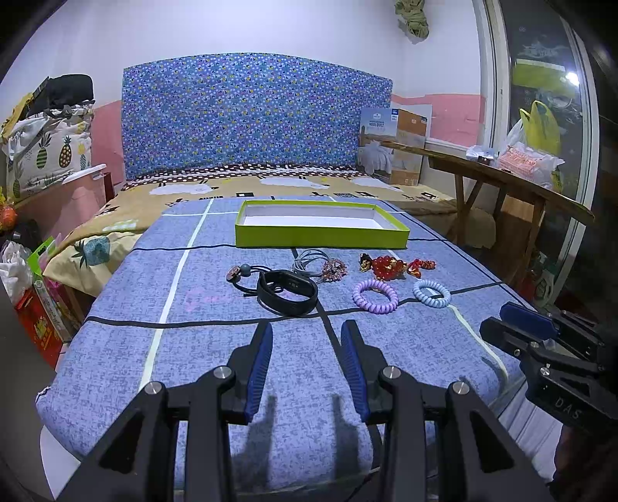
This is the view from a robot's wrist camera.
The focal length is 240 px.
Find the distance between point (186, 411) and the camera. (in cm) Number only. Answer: 6.3
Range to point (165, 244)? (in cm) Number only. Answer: 33.2
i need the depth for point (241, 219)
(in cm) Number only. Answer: 39.0
